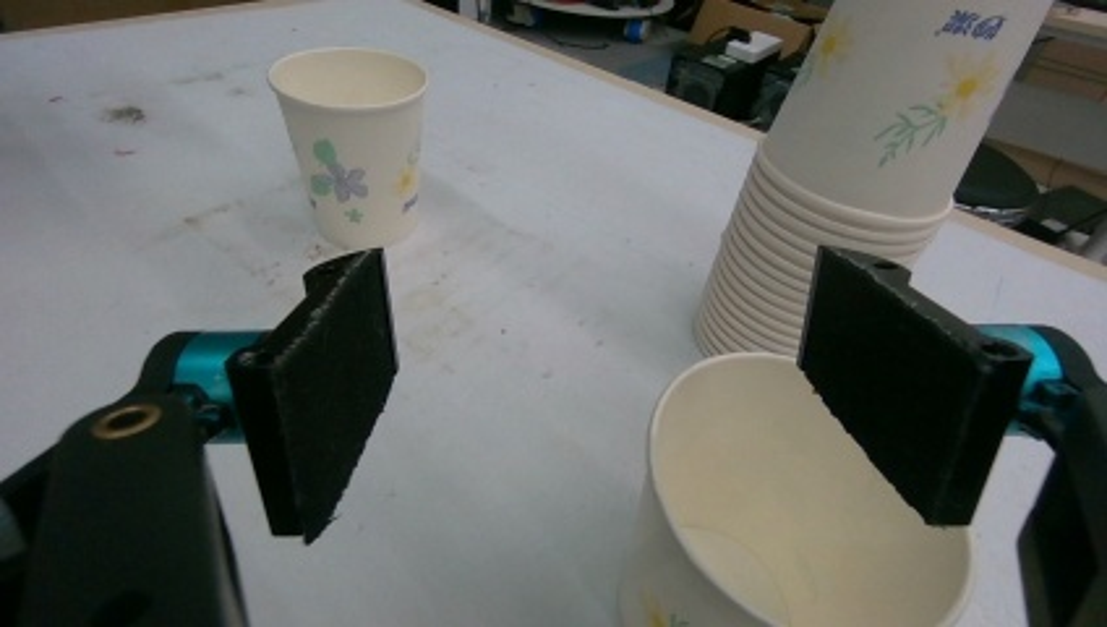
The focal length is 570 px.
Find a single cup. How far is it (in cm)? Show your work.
Pixel: (351, 144)
Edges: (293, 148), (419, 148)
Apparent size = 419 - 293 = 126 px
True size ≈ 5.6 cm
Depth = focal length · true size / apparent size = 570 · 5.6 / 126 = 25.3 cm
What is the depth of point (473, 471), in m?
0.206
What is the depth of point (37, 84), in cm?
39.1
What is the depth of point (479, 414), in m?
0.225
